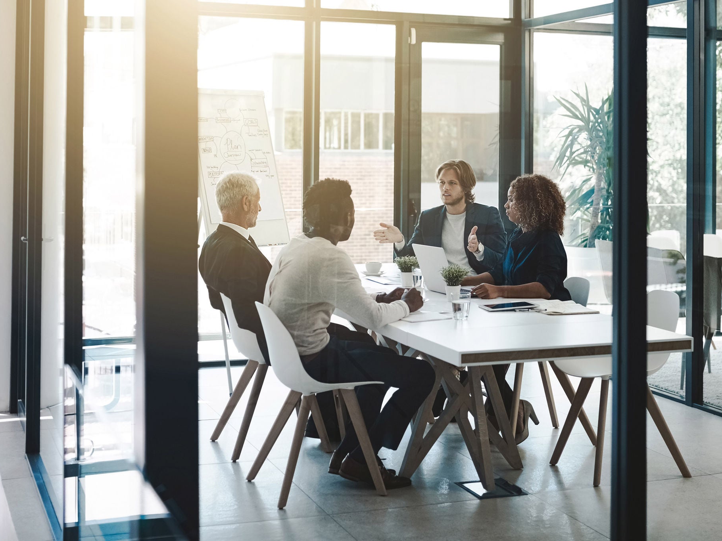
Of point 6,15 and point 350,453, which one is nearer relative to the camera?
point 350,453

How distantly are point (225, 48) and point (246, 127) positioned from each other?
20 centimetres

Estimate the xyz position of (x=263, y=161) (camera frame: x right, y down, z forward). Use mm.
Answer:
(-262, -291, 2119)

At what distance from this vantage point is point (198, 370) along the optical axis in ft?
5.40

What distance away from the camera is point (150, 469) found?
1.67m

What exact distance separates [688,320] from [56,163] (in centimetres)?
303

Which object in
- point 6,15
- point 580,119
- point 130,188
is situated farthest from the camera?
point 6,15

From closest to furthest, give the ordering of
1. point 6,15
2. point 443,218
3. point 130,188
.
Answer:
point 130,188 → point 443,218 → point 6,15

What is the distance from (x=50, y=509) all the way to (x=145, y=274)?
90.5 inches

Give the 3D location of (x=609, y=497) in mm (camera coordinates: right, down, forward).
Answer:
(656, 602, 2084)

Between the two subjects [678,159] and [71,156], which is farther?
[71,156]

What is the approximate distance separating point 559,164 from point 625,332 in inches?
25.4

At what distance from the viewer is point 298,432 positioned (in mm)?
2867

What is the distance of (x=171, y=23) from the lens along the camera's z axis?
1609 mm

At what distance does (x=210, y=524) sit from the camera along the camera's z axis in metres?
2.07

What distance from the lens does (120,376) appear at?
2.04 metres

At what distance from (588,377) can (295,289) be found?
89 cm

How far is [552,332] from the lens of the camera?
2.86 metres

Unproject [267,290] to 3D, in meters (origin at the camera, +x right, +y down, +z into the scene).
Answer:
(-0.28, 0.06, 2.36)

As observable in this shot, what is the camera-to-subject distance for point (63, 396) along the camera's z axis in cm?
332

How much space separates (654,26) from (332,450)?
1.95m

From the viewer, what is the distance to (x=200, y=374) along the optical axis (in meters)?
1.71

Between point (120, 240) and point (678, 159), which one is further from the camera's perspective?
point (678, 159)
